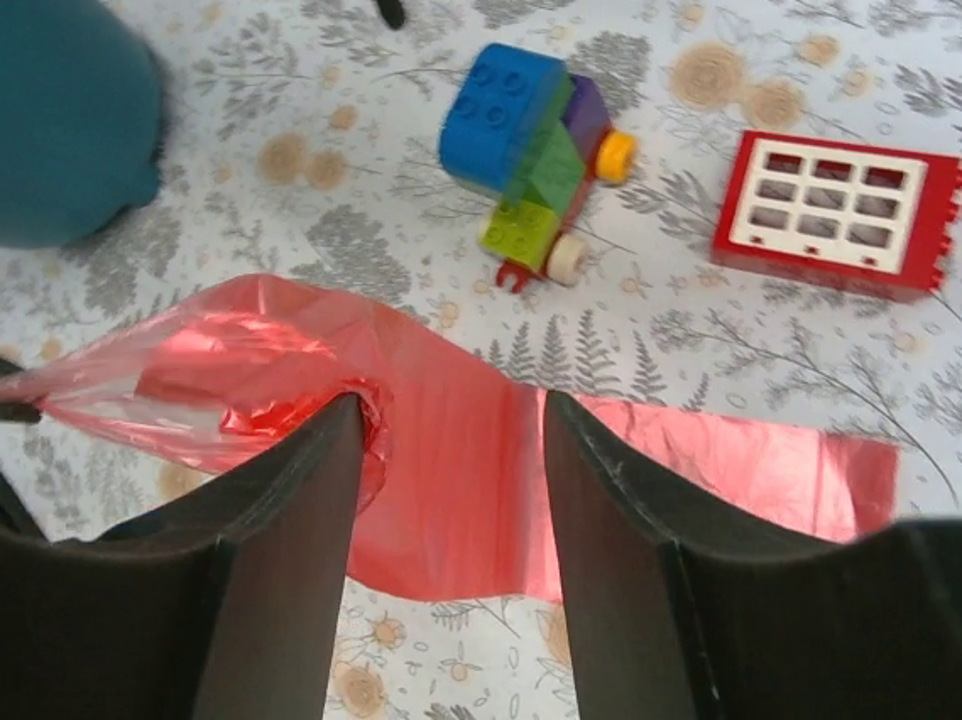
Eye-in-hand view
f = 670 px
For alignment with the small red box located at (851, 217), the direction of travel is right.
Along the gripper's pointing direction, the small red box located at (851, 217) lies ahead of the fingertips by 154 millimeters.
